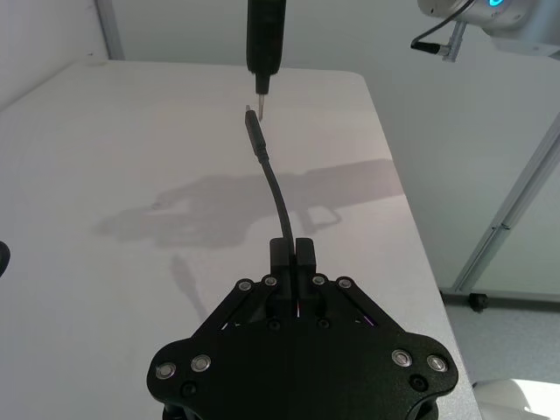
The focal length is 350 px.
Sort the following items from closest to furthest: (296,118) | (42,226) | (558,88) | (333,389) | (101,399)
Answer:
(333,389)
(101,399)
(42,226)
(296,118)
(558,88)

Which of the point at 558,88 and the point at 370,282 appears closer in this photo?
the point at 370,282

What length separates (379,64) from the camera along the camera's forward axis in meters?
0.68

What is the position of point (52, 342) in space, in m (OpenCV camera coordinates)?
(-0.151, 0.088, 0.228)

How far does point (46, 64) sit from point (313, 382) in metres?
0.71

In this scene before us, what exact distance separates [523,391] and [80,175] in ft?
2.75

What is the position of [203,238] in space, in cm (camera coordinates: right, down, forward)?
(-6.4, 2.3, 29.2)

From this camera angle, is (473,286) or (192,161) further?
(473,286)

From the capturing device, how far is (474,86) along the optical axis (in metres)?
0.69

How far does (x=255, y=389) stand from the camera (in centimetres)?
9.7

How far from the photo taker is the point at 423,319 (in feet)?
0.77

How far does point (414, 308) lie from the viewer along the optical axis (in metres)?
0.24

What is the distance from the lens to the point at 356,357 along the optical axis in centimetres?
10.7

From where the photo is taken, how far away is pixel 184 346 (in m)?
0.11

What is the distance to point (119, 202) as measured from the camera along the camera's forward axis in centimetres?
32.4

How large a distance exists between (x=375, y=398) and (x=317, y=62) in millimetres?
685

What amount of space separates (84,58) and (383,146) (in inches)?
24.31

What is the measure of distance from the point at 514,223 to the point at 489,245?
9.0 centimetres

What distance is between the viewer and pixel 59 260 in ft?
0.91

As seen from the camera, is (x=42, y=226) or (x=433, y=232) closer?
(x=42, y=226)

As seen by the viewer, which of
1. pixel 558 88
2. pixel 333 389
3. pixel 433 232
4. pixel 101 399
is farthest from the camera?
pixel 433 232

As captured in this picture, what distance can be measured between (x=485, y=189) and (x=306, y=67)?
534 millimetres

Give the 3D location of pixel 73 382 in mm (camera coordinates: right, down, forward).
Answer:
(-127, 106, 210)
